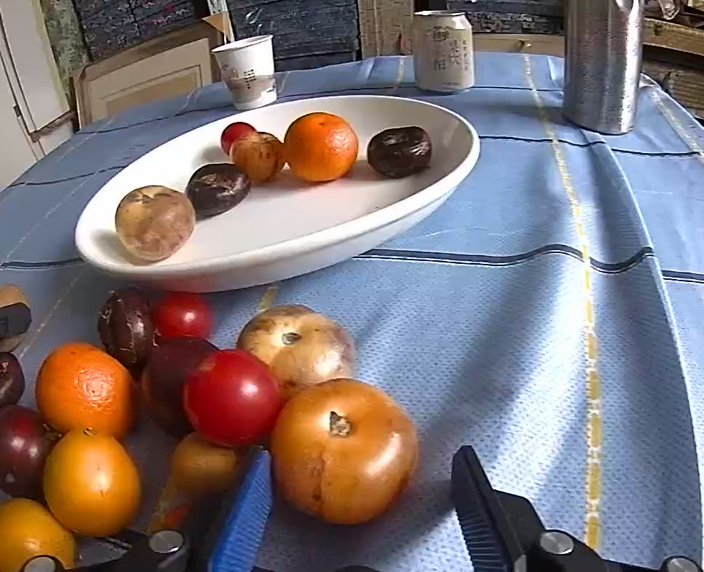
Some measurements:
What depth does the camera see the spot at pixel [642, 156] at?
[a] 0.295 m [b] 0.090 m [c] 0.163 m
[a]
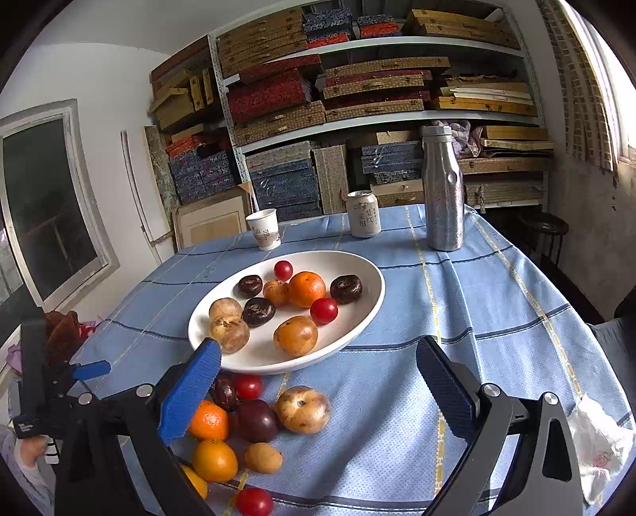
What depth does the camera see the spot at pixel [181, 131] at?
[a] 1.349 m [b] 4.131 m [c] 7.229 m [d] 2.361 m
[a]
